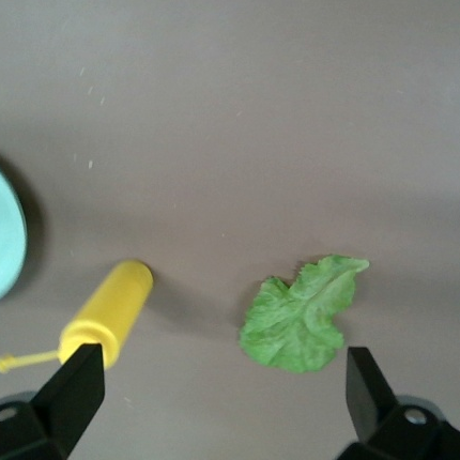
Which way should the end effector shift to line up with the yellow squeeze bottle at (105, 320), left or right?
left

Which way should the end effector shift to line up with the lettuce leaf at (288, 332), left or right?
right

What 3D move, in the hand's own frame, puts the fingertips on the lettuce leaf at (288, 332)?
right: 2.0 inches, then down: 4.6 inches, then forward: 11.4 inches

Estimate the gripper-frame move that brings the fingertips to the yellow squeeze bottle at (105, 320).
left: 4.4 inches, then down: 2.2 inches, then forward: 6.9 inches

